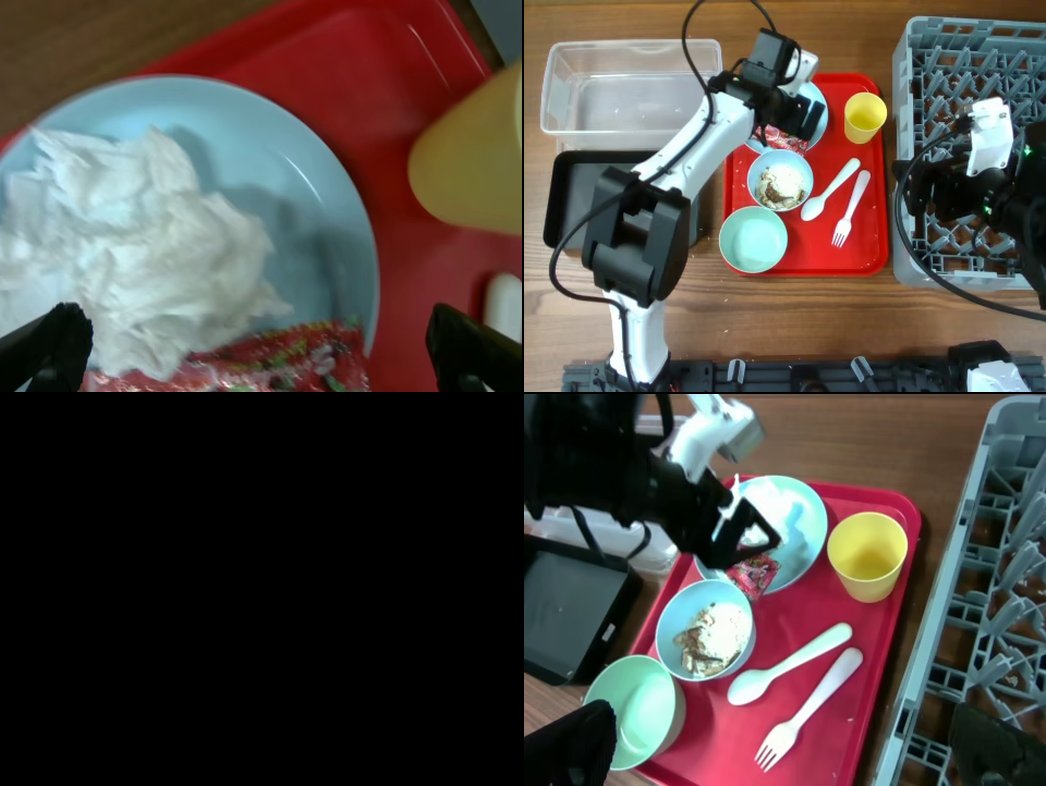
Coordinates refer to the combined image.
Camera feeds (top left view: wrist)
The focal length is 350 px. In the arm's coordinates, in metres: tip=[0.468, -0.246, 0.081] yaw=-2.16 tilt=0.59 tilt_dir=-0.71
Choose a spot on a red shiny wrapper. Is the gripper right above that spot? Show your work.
Red shiny wrapper: at (288, 366)
Where the gripper would land: (246, 292)
Gap right in the image ≈ 0.017 m
Gap up in the image ≈ -0.029 m
Image right, in the arm's axes = (cos(yaw), sin(yaw)) = (cos(-2.16), sin(-2.16)) = (-0.556, -0.831)
Image up, in the arm's axes = (-sin(yaw), cos(yaw)) = (0.831, -0.556)
Move = gap right × image right + gap up × image up = 0.017 × (-0.556, -0.831) + (-0.029) × (0.831, -0.556) = (-0.034, 0.002) m
Goal = tip + move = (0.468, -0.246) + (-0.034, 0.002) = (0.434, -0.244) m
Distance to move = √((-0.034)² + 0.002²) = 0.034 m
Lined up (within 0.02 m)? 0.034 ≥ 0.02, so no
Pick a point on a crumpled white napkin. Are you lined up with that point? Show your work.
Crumpled white napkin: at (129, 256)
Where the gripper would land: (246, 292)
Gap right in the image ≈ -0.052 m
Gap up in the image ≈ 0.015 m
Image right, in the arm's axes = (cos(yaw), sin(yaw)) = (cos(-2.16), sin(-2.16)) = (-0.556, -0.831)
Image up, in the arm's axes = (-sin(yaw), cos(yaw)) = (0.831, -0.556)
Move = gap right × image right + gap up × image up = -0.052 × (-0.556, -0.831) + 0.015 × (0.831, -0.556) = (0.041, 0.035) m
Goal = tip + move = (0.468, -0.246) + (0.041, 0.035) = (0.509, -0.211) m
Distance to move = √(0.041² + 0.035²) = 0.054 m
Lined up (within 0.02 m)? 0.054 ≥ 0.02, so no
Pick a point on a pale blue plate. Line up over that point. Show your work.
Pale blue plate: at (303, 196)
Where the gripper would land: (246, 292)
Gap right in the image ≈ 0.029 m
Gap up in the image ≈ 0.045 m
Image right, in the arm's axes = (cos(yaw), sin(yaw)) = (cos(-2.16), sin(-2.16)) = (-0.556, -0.831)
Image up, in the arm's axes = (-sin(yaw), cos(yaw)) = (0.831, -0.556)
Move = gap right × image right + gap up × image up = 0.029 × (-0.556, -0.831) + 0.045 × (0.831, -0.556) = (0.021, -0.049) m
Goal = tip + move = (0.468, -0.246) + (0.021, -0.049) = (0.489, -0.295) m
Distance to move = √(0.021² + (-0.049)²) = 0.053 m
Already lined up (within 0.02 m)? 0.053 ≥ 0.02, so no
